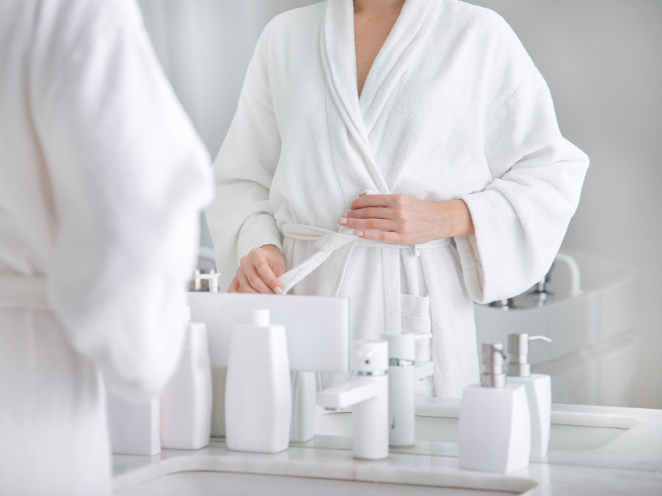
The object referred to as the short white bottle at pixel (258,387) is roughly 0.2 m long.
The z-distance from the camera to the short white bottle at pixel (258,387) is 1.4 m.
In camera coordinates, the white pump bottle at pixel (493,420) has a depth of 1.3 m.
